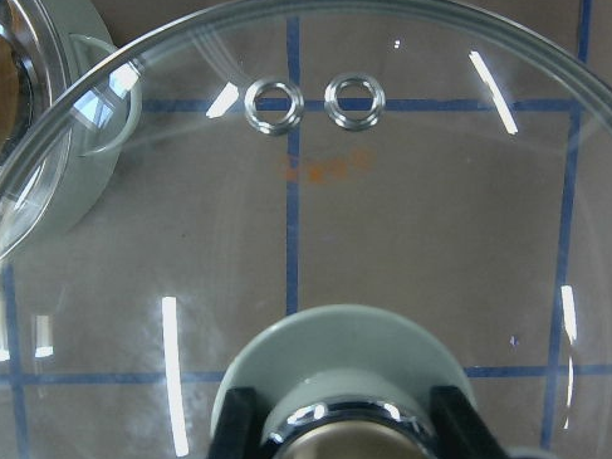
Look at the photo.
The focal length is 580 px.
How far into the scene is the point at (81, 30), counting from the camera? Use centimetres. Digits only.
35.2

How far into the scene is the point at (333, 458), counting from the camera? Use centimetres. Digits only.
12.3

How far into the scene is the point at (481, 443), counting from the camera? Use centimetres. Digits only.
12.6

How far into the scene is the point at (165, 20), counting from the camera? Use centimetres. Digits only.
44.9

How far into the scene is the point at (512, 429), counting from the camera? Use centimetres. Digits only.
48.2

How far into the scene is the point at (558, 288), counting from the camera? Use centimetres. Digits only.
46.6

